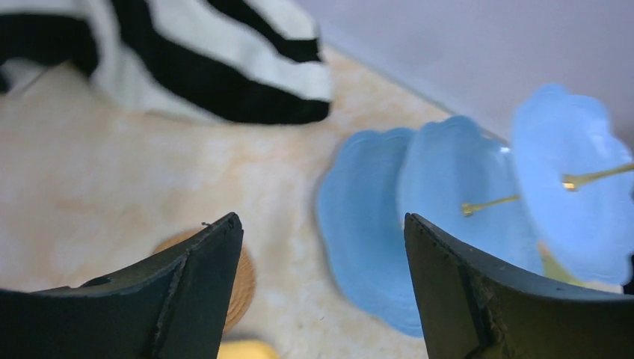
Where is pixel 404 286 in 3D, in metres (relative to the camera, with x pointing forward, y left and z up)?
(0.388, -0.099, -0.128)

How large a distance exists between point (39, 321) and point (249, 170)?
30.7 cm

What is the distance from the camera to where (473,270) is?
83 mm

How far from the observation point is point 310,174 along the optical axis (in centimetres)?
38.4

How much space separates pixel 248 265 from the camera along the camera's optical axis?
1.035ft

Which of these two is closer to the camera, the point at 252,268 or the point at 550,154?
the point at 550,154

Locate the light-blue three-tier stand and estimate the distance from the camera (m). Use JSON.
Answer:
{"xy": [373, 224], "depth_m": 0.397}

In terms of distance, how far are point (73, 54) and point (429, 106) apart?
0.46 metres

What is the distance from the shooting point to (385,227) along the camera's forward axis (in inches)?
15.88

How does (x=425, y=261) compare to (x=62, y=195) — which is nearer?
(x=425, y=261)

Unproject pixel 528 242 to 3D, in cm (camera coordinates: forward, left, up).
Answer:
(35.3, -22.7, -6.9)

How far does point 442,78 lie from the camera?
0.52m

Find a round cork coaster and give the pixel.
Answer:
(241,281)

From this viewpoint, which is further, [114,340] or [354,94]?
[354,94]

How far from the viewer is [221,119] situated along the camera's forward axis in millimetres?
344

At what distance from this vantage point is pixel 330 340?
0.33 m

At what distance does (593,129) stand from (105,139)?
429mm

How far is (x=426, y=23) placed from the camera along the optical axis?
0.45m

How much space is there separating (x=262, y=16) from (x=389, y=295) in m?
0.36
